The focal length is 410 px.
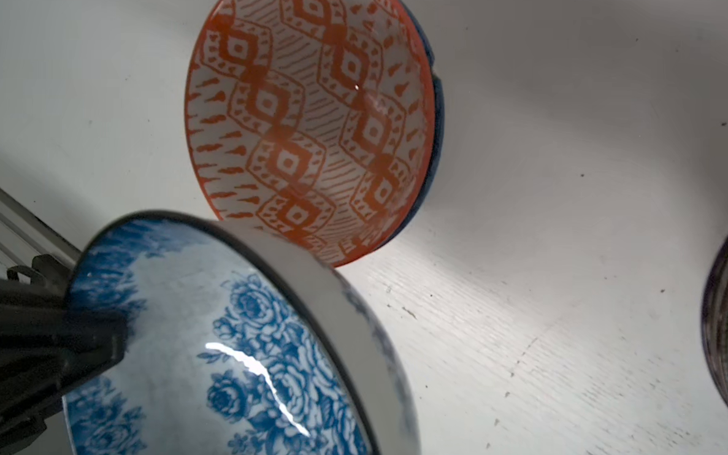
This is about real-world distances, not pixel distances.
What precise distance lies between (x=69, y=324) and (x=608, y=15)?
0.733 ft

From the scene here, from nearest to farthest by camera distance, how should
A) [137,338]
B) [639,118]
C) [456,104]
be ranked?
[137,338], [639,118], [456,104]

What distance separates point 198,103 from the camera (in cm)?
19.9

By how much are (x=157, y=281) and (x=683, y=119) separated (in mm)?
210

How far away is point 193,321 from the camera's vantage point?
13.8 cm

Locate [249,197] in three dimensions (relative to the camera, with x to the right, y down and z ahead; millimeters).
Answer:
(-55, -13, 209)

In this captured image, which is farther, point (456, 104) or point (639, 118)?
point (456, 104)

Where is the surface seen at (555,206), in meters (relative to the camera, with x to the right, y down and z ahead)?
(0.094, -0.009, 0.196)

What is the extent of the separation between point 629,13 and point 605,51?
1.6cm

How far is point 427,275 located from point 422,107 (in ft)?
0.319

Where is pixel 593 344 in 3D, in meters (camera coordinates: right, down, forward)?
(0.115, 0.055, 0.195)

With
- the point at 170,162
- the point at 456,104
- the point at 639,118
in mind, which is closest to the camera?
the point at 639,118

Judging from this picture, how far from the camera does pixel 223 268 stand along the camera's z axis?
0.429ft

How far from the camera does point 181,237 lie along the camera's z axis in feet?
0.378

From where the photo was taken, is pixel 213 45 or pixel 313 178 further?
pixel 313 178

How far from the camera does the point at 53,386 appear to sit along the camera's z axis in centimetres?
12.1

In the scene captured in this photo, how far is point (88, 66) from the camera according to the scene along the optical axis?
1.059 feet

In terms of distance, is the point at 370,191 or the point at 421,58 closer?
the point at 421,58

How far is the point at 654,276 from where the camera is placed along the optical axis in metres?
0.180

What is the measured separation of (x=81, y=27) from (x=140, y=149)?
3.57 inches

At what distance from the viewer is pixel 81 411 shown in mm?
132

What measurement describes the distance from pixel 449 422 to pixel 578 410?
0.237ft

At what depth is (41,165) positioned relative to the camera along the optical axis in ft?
1.202
